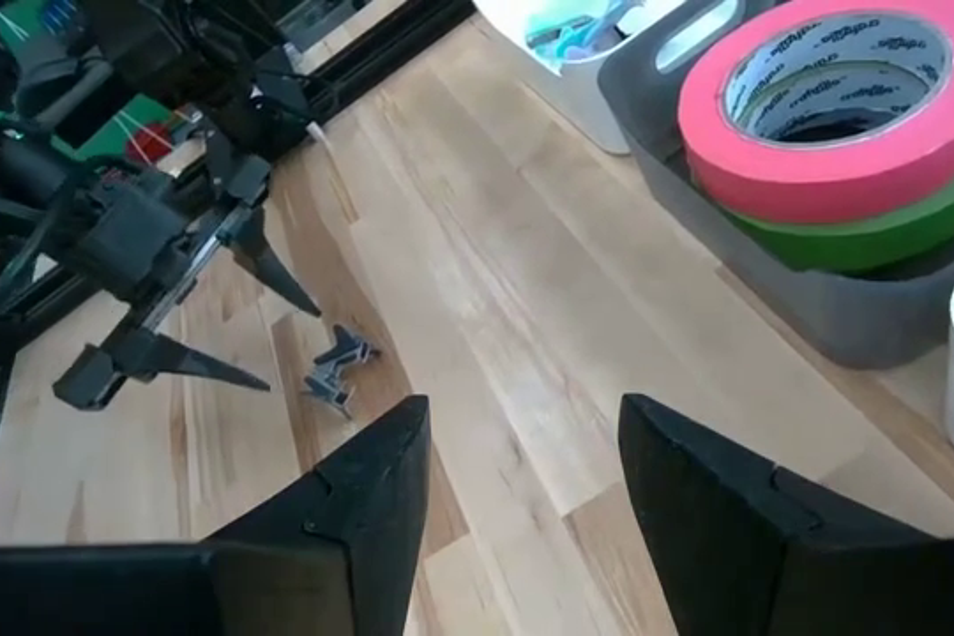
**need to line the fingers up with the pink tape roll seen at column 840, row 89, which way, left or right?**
It's right for the pink tape roll seen at column 840, row 89.

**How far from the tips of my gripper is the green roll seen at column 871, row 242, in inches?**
roughly 8 in

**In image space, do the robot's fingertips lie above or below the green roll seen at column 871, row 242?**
The robot's fingertips appear below the green roll seen at column 871, row 242 in the picture.

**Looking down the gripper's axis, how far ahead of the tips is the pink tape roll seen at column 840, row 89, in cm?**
About 20 cm.

